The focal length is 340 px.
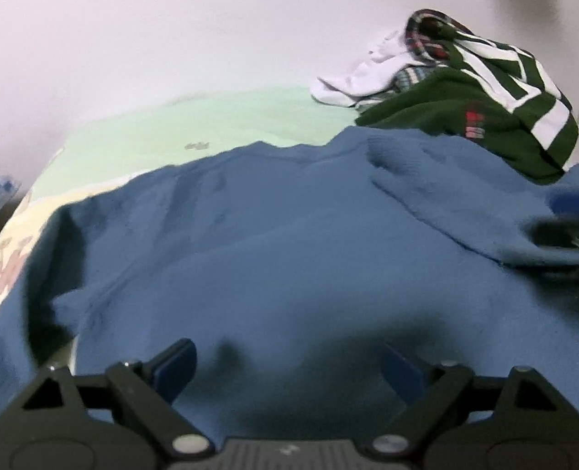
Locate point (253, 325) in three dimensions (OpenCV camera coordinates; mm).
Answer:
(-21, 53, 194)

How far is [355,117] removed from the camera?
0.466 m

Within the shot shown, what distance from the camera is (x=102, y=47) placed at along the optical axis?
42.5cm

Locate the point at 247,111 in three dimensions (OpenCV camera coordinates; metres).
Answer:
(-0.062, -0.183, 0.478)

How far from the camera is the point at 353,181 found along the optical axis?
0.309 meters

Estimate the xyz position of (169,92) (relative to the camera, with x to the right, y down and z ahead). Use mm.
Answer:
(-197, -239, 505)

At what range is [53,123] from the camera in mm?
479

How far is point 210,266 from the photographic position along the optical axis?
9.01 inches

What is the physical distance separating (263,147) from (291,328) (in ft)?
0.747

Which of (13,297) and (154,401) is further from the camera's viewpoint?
(13,297)

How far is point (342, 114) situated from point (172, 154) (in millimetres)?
244

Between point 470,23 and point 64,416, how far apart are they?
71.8 centimetres

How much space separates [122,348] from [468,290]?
224 mm

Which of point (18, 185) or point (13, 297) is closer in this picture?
point (13, 297)

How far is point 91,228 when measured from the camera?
0.835 feet

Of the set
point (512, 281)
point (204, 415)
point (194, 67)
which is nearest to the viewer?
point (204, 415)

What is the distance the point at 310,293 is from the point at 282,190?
118 millimetres

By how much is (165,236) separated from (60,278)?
8.8 cm

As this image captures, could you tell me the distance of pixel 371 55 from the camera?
49.3 centimetres

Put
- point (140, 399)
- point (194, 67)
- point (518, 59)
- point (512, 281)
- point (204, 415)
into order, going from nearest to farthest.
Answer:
point (140, 399) → point (204, 415) → point (512, 281) → point (518, 59) → point (194, 67)

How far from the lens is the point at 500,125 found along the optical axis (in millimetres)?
331

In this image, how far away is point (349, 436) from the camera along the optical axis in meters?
0.142
